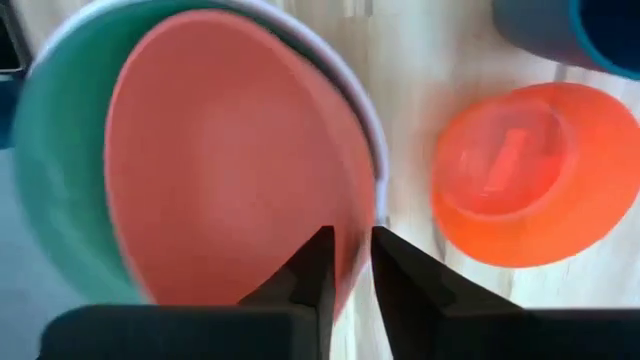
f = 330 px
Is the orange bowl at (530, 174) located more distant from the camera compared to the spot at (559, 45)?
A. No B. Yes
B.
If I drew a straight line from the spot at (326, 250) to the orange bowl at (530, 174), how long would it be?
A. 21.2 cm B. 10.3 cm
A.
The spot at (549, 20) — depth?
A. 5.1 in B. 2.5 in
A.
